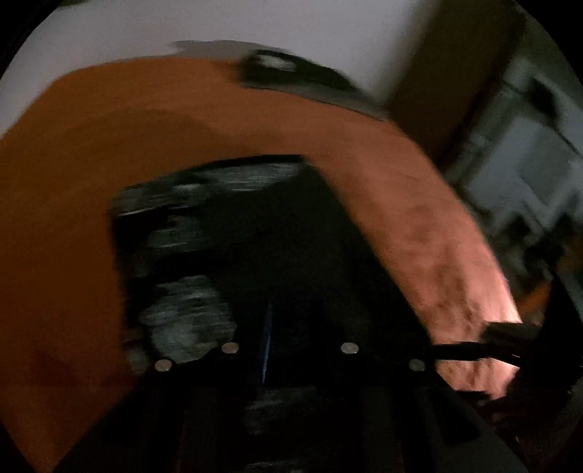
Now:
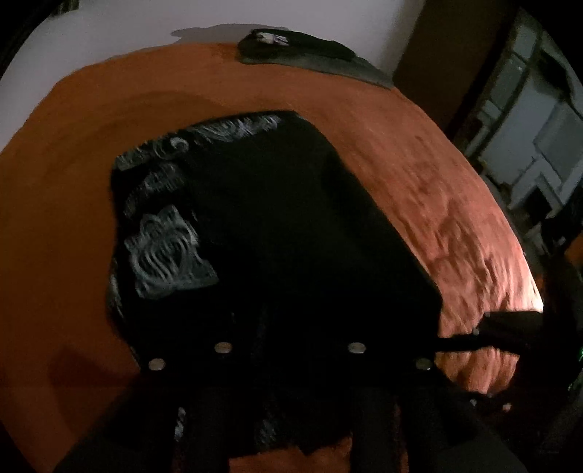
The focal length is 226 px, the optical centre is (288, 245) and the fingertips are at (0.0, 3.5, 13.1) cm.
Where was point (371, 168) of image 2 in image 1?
[371, 216]
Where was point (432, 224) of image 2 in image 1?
[427, 272]
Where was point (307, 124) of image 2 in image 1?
[316, 169]
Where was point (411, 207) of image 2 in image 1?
[408, 257]
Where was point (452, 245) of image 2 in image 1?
[444, 292]
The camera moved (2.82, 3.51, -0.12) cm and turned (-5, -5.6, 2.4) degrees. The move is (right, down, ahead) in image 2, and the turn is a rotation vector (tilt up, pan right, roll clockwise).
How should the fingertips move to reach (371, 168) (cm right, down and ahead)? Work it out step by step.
Match in image 1: (371, 216)
Lens distortion: too large to triangulate
Depth by eye ≈ 27.9 cm
Right of the camera ≈ 11.2 cm
Down from the camera ≈ -10.5 cm
From the fingertips = (right, down, depth) − fingertips = (11.2, -10.5, 27.9) − (0.0, 3.5, 13.1) = (11.2, -14.0, 14.8) cm
Would the fingertips close on that exact spot? no
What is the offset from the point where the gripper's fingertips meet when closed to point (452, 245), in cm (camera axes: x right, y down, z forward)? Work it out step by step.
Match in image 1: (444, 292)
Lens distortion: noticeable, but triangulation still works here
With the camera's turn undone = (444, 292) rotated by (5, 5.6, -2.4) degrees = (478, 267)
Shift in x = 478 − 452 = 26 px
Pixels from centre = 478 − 288 = 190 px
Depth = (focal length × move right − pixels from centre × move ahead) ÷ shift = (226 × 2.82 − 190 × (-0.12)) ÷ 26 = (637.32 − (-22.8)) ÷ 26 = 660.12 ÷ 26 = 25.4 cm
Right of the camera ≈ 22.8 cm
Down from the camera ≈ 0.0 cm
From the fingertips = (right, down, depth) − fingertips = (22.8, 0.0, 25.4) − (0.0, 3.5, 13.1) = (22.8, -3.5, 12.3) cm
Would the fingertips close on that exact spot? no
